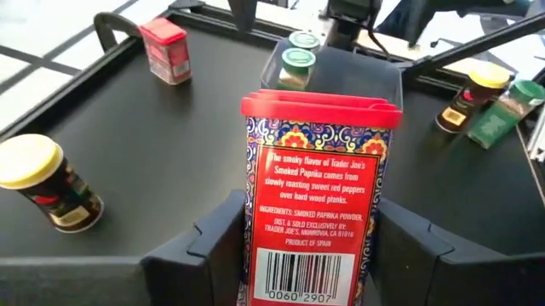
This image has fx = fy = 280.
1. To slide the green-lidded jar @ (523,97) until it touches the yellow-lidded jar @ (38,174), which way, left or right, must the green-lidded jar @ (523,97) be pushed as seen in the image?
Left
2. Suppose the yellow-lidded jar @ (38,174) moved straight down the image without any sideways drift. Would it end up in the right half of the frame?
No
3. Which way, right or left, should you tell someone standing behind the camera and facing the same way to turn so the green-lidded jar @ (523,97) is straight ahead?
Right
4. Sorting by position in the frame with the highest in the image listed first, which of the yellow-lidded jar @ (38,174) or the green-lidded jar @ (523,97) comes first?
The green-lidded jar
